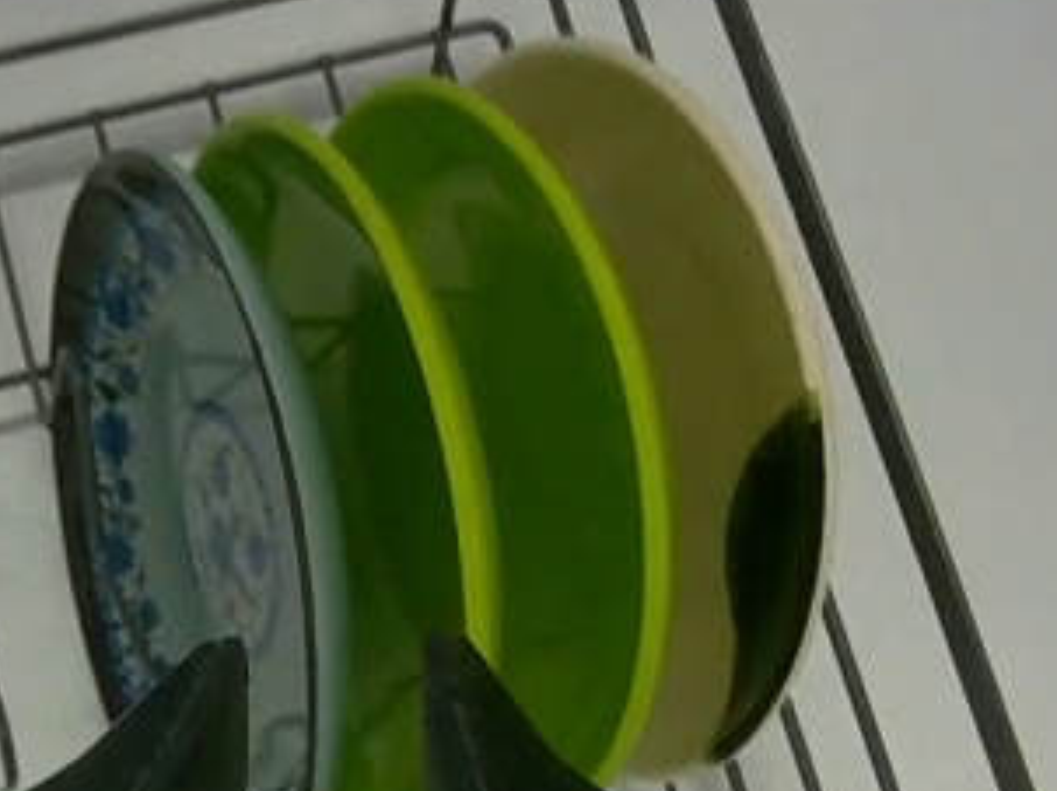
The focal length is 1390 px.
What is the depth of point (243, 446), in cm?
25.0
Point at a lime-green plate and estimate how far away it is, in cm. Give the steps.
Location: (502, 243)
Opposite edges: (441, 83), (638, 740)
Size in the image = √((638 − 441)² + (740 − 83)²) = 686 px
Actual size ≈ 11.7 cm
Distance from the camera = focal length × actual size / size in the image = 1390 × 11.7 / 686 = 23.7 cm
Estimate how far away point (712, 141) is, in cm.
22.5
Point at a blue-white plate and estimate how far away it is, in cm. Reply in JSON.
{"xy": [190, 463], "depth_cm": 27.9}
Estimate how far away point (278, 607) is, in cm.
24.4
